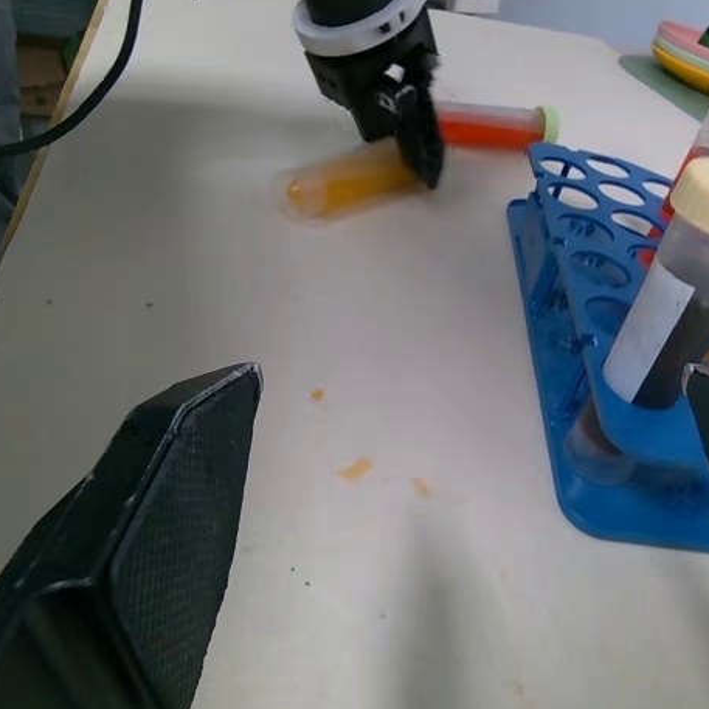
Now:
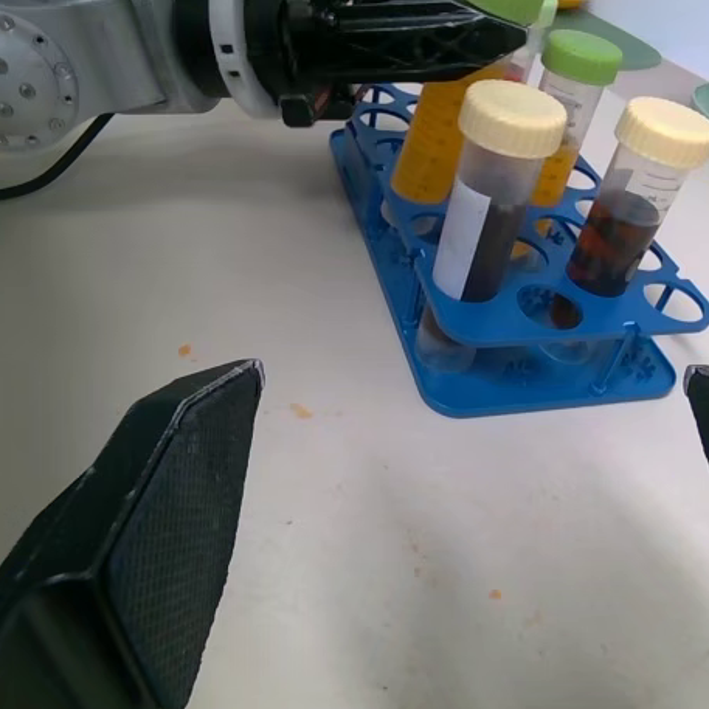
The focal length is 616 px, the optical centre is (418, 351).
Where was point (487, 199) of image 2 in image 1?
[690, 290]
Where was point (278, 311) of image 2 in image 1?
[421, 371]
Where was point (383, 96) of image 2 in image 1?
[574, 172]
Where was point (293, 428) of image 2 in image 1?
[410, 505]
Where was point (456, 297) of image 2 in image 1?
[627, 398]
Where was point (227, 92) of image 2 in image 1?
moved
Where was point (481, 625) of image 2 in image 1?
out of view
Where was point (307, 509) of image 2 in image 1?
[405, 605]
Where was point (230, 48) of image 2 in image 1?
moved
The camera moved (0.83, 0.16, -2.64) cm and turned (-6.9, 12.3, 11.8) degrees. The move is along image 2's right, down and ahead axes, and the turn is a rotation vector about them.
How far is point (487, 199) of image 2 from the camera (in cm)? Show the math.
In image 1: (690, 290)
Lens distortion: small
Without the rotation = (690, 290) rotated by (6.9, -12.3, -11.8) degrees = (524, 181)
Parallax in x = 524 - 487 = 37 px
Pixels from centre = 524 - 418 = 106 px
Depth = (focal length × move right - pixels from centre × move ahead) / parallax = (616 × 0.83 - 106 × (-2.64)) / 37 = (511.28 - (-279.84)) / 37 = 791.12 / 37 = 21.4 cm
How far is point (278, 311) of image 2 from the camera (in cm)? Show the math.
In image 1: (421, 371)
Lens distortion: small
Without the rotation = (421, 371) rotated by (6.9, -12.3, -11.8) degrees = (284, 309)
Parallax in x = 284 - 278 = 6 px, too small to triangulate
Depth by eye ≈ 27.7 cm
